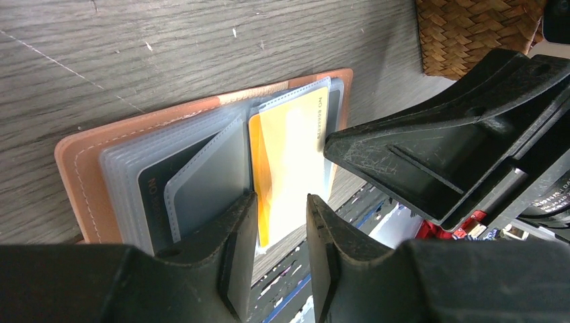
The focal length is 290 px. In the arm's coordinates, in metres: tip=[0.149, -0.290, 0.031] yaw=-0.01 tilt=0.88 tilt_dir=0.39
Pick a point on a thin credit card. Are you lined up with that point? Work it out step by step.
Thin credit card: pixel (157, 174)
Where the gripper would land if lowered straight down: (267, 190)
Error right in the image ≈ -0.052 m
Error up in the image ≈ 0.037 m
Image right, in the arm's axes = (cos(yaw), sin(yaw)) = (cos(-0.01), sin(-0.01)) = (1.000, -0.010)
Image up, in the arm's axes = (-sin(yaw), cos(yaw)) = (0.010, 1.000)
Move = error right × image right + error up × image up = -0.052 × (1.000, -0.010) + 0.037 × (0.010, 1.000) = (-0.052, 0.038) m
New position = tip + move = (0.149, -0.290) + (-0.052, 0.038) = (0.097, -0.252) m
Length of the move = √((-0.052)² + 0.038²) = 0.064 m
Lined up (within 0.02 m)? 0.064 ≥ 0.02, so no
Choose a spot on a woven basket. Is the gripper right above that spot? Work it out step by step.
Woven basket: pixel (468, 27)
Where the gripper would land if lowered straight down: (267, 190)
Error right in the image ≈ 0.175 m
Error up in the image ≈ 0.067 m
Image right, in the arm's axes = (cos(yaw), sin(yaw)) = (cos(-0.01), sin(-0.01)) = (1.000, -0.010)
Image up, in the arm's axes = (-sin(yaw), cos(yaw)) = (0.010, 1.000)
Move = error right × image right + error up × image up = 0.175 × (1.000, -0.010) + 0.067 × (0.010, 1.000) = (0.176, 0.065) m
New position = tip + move = (0.149, -0.290) + (0.176, 0.065) = (0.325, -0.225) m
Length of the move = √(0.176² + 0.065²) = 0.188 m
Lined up (within 0.02 m)? 0.188 ≥ 0.02, so no
